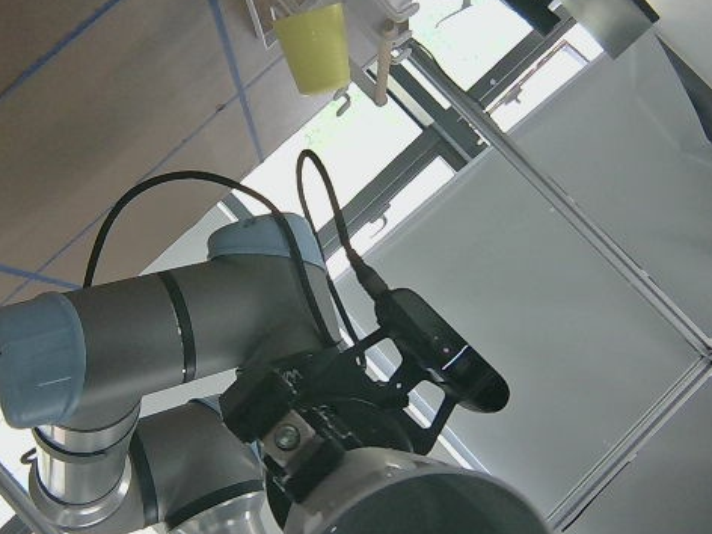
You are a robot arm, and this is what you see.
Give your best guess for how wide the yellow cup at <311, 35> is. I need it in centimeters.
It measures about 6.3 centimeters.
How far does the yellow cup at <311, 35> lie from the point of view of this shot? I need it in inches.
Estimated at 28.2 inches.
